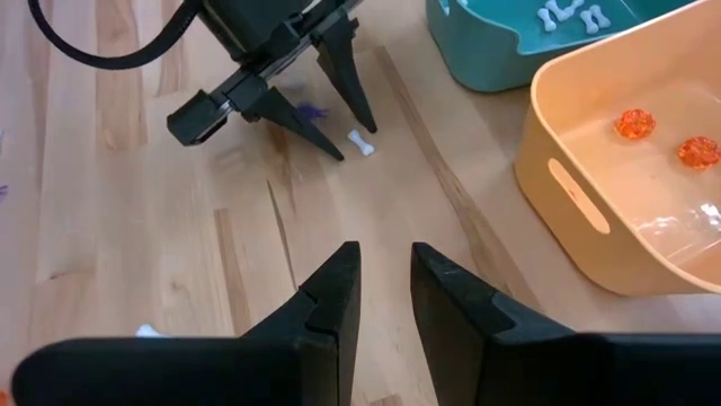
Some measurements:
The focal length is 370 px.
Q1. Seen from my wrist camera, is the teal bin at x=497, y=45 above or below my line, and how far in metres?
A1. 0.067 metres up

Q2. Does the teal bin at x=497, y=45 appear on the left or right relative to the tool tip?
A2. right

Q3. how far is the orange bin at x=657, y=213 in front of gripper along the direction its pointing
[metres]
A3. 0.130 metres

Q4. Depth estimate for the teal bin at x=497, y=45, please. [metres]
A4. 0.242 metres

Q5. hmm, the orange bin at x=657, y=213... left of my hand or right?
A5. right

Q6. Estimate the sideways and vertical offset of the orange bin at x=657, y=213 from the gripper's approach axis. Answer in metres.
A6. 0.191 metres right, then 0.038 metres down

